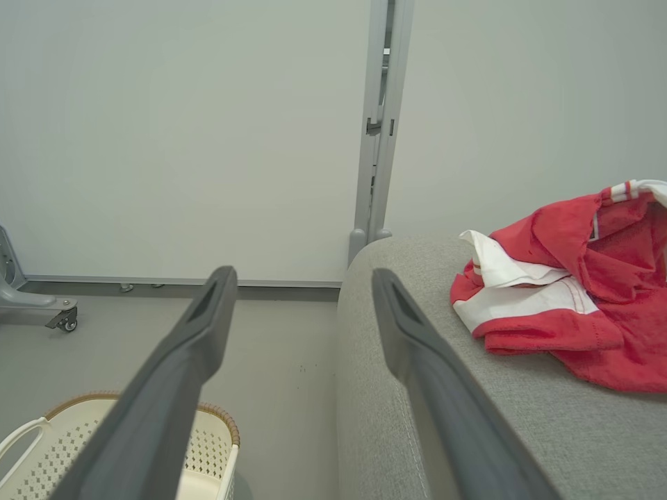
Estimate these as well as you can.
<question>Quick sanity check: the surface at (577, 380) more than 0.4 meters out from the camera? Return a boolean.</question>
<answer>False</answer>
